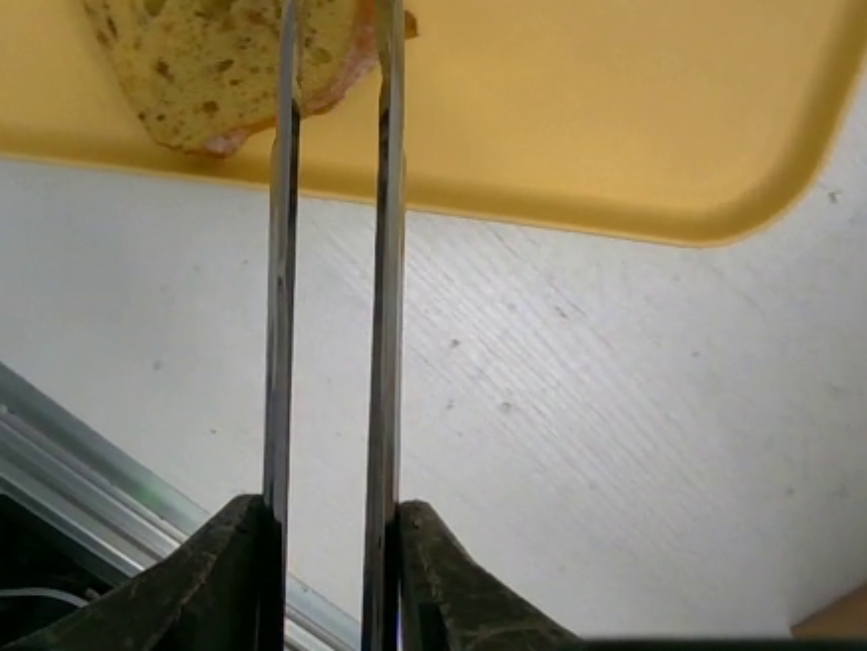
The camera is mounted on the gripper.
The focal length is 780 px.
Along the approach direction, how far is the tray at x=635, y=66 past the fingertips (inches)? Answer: That'd be 6.3 inches.
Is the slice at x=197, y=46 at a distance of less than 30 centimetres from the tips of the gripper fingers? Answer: Yes
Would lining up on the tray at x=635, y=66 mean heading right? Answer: Yes
